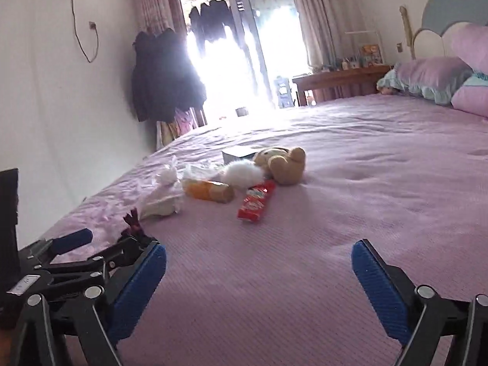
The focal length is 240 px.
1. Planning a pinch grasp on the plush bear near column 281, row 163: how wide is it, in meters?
It measures about 0.085 meters.
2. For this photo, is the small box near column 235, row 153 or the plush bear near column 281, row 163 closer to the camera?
The plush bear sits closer.
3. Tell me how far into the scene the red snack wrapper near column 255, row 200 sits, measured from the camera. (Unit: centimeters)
Estimated at 36.0 centimeters.
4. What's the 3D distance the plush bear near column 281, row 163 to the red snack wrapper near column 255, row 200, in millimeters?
Estimated: 96 millimeters.
